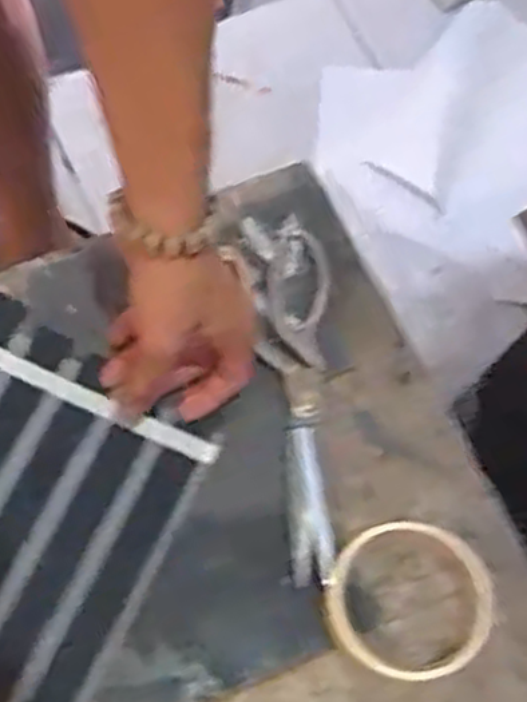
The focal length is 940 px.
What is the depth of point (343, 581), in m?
0.53
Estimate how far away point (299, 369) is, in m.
0.58
